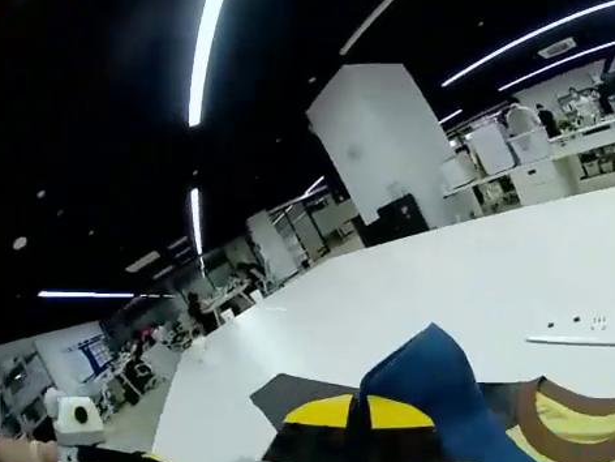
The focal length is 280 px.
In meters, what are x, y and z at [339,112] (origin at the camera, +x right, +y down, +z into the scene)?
(0.318, -1.367, 2.952)

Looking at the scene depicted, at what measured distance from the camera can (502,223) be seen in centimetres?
64.9

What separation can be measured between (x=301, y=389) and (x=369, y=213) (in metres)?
2.828

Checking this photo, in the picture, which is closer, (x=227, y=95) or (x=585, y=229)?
(x=585, y=229)

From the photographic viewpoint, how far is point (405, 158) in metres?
2.553

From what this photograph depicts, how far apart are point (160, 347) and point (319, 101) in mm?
3060

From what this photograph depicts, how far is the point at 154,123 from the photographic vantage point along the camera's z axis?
7.979 ft

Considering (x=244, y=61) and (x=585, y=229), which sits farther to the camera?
(x=244, y=61)

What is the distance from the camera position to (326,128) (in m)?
3.234

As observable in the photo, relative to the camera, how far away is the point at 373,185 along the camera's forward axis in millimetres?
2897

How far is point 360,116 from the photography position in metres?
2.719

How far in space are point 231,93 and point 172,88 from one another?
2.305 feet

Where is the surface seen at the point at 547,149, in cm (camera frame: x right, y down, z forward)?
(171.2, -69.7, 139.3)

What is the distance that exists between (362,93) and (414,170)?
984mm

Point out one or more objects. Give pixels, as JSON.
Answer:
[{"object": "collar", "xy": [586, 423]}]

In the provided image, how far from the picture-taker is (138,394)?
3957mm

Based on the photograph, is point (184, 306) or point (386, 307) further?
point (184, 306)

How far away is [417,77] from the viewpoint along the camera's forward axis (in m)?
3.555
